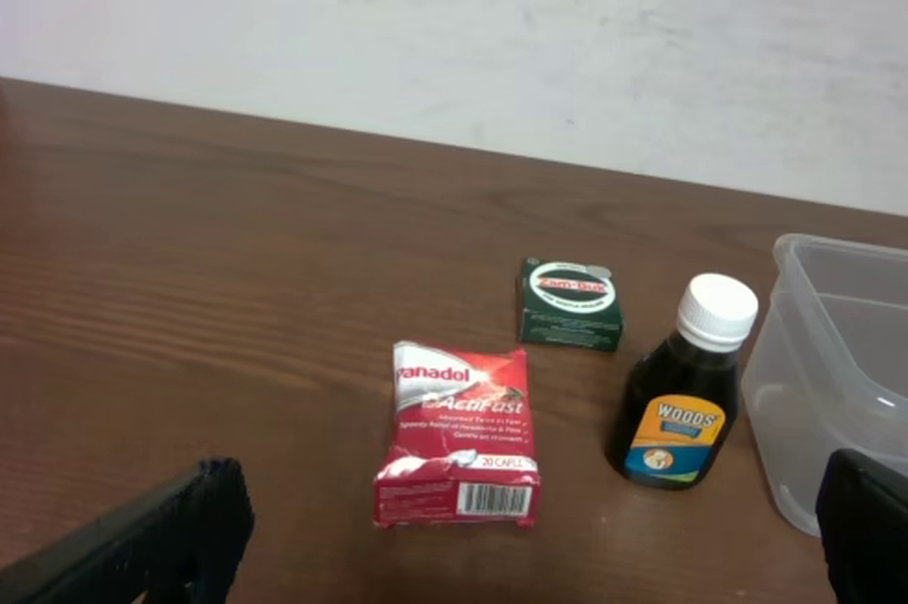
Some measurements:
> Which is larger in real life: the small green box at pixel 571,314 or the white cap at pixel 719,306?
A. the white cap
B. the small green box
B
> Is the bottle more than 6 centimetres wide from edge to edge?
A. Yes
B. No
B
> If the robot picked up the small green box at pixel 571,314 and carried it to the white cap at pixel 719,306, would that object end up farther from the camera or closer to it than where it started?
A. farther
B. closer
B
